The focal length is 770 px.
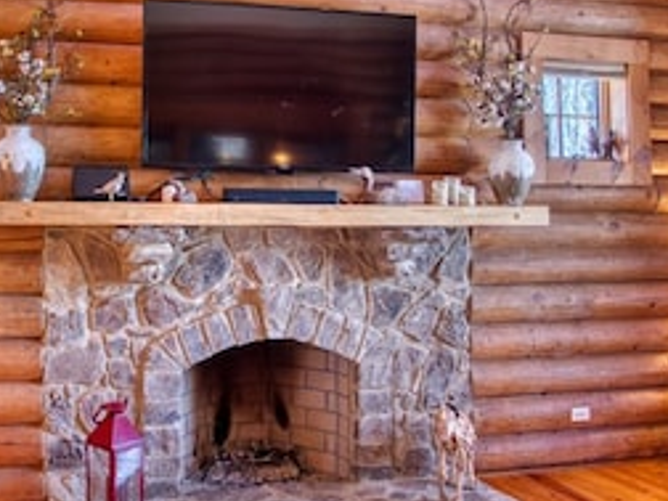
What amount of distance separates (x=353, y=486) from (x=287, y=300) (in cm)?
100

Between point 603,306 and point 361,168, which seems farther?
point 603,306

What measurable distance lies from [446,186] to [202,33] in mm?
1415

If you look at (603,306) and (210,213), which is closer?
(210,213)

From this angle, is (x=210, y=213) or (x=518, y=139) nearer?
(x=210, y=213)

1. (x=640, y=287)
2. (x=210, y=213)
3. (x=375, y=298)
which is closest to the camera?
(x=210, y=213)

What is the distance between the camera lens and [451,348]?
4.31m

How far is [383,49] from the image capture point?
4.05 m

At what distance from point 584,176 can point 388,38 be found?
1432 millimetres

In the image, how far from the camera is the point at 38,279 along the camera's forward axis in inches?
139

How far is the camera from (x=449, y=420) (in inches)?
148

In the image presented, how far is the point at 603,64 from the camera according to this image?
15.5 ft

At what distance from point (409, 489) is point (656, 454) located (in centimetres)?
176

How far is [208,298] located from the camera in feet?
12.3

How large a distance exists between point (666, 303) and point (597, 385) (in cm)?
67

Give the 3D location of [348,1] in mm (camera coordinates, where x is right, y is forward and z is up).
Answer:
(57, 4093, 1314)

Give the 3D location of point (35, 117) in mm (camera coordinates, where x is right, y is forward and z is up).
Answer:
(-1424, 3508, 631)

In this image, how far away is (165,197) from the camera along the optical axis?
342cm

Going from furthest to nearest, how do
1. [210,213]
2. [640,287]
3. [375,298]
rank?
[640,287] → [375,298] → [210,213]

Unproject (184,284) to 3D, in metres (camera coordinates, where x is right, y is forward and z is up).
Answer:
(-0.74, 3.71, -0.17)

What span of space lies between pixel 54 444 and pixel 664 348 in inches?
139

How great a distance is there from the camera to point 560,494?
4193mm

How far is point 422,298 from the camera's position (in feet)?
13.9
